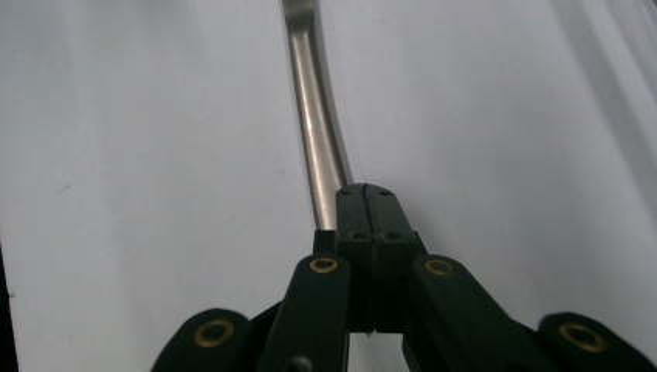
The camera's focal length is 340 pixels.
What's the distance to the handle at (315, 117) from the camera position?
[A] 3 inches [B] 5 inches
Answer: B
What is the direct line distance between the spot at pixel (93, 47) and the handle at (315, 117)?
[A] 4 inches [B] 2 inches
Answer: A
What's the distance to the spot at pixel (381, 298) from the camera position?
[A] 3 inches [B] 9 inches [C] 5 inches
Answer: A
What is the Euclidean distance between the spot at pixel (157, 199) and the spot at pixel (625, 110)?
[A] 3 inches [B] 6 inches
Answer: B
